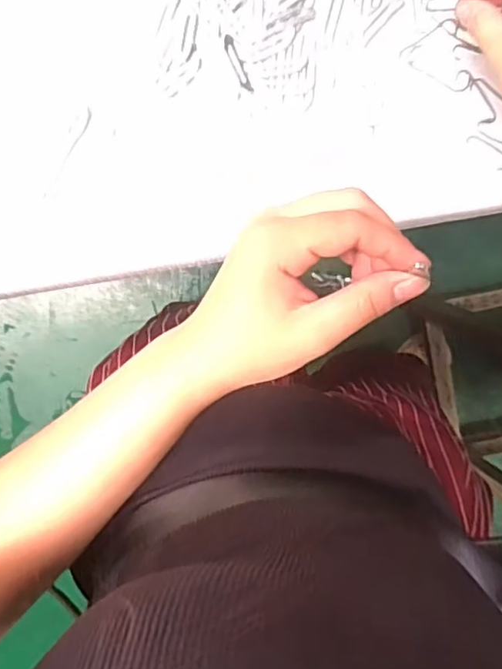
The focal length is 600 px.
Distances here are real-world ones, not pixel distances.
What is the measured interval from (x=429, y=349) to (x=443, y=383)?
6.9cm

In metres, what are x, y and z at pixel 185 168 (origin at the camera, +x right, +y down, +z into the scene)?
(-0.045, -0.114, 0.404)

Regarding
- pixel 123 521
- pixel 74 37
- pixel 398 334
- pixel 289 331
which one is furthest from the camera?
pixel 398 334

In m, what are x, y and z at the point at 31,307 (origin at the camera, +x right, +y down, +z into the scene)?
(-0.440, -0.055, 1.179)

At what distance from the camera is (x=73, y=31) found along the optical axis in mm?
387

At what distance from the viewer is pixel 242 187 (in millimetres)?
409

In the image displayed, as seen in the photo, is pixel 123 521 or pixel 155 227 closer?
pixel 123 521

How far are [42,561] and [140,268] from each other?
20.0 centimetres

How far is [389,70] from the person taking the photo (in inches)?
15.72

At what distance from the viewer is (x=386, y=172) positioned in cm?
41.1

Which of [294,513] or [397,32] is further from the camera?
[397,32]

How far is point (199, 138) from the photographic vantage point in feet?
1.312

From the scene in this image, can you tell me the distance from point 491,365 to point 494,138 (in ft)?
3.019

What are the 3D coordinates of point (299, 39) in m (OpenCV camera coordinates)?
(0.032, -0.198, 0.393)

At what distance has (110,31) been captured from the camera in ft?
1.271

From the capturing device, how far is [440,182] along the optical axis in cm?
41.1

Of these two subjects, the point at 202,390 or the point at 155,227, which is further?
the point at 155,227

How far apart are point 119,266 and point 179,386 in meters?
0.164

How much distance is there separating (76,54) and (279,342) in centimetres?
26.8

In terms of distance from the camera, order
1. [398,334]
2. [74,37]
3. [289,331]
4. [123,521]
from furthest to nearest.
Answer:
[398,334] → [74,37] → [123,521] → [289,331]

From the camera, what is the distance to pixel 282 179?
0.411 m

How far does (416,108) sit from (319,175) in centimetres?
7.8

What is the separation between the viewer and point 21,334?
1188 millimetres
